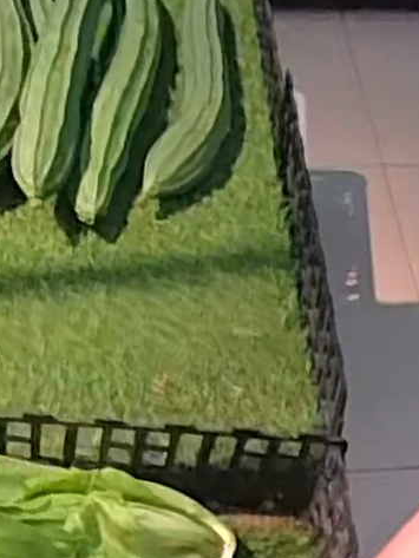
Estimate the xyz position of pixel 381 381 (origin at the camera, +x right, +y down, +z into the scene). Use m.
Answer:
(0.289, 0.172, 1.551)

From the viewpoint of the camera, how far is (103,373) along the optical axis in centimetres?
68.5

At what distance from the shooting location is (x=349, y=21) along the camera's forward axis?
6.779 ft

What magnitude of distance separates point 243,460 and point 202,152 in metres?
0.278

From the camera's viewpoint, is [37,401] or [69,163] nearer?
[37,401]

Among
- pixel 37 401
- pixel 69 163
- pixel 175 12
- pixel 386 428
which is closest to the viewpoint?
pixel 37 401

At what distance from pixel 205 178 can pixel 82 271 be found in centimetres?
12.8

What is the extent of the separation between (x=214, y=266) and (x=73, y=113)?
0.551 feet

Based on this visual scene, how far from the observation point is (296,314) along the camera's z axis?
0.718 m

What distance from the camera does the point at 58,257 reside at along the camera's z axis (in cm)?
76.6

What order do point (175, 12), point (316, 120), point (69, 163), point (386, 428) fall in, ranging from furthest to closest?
point (316, 120)
point (386, 428)
point (175, 12)
point (69, 163)

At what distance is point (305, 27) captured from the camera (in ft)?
6.681

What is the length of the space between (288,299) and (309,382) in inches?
3.10

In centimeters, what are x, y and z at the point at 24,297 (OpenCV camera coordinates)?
(-14.2, 1.6, 73.4)

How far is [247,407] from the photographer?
2.166ft

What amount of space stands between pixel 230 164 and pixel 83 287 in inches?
6.82

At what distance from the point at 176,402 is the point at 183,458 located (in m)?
0.061

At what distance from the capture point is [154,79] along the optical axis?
0.885m

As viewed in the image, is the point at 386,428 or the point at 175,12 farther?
the point at 386,428

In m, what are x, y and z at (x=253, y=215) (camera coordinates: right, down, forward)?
(0.037, -0.052, 0.784)

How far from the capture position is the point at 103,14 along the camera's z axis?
3.031 ft

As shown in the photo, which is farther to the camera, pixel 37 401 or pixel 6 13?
pixel 6 13

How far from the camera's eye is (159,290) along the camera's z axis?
74.2 cm
